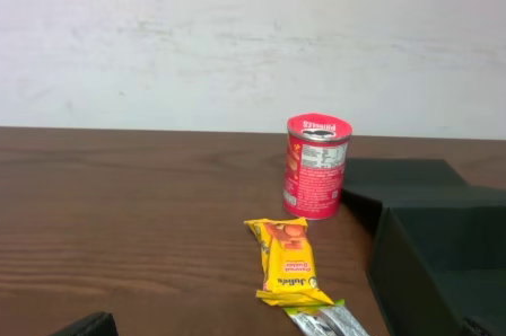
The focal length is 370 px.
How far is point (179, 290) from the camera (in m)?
0.319
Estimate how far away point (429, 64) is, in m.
0.600
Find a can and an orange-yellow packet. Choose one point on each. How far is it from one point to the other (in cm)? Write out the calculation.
Can: pixel (320, 133), depth ~ 38.4 cm
Orange-yellow packet: pixel (287, 255), depth ~ 32.3 cm
Offset across the image ~ 12.4 cm
Depth offset = 38.4 - 32.3 = 6.1 cm
Straight-line distance = sqrt(offset across the image**2 + depth offset**2) = sqrt(12.4**2 + 6.1**2) = 13.8 cm
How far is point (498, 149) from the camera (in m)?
0.625
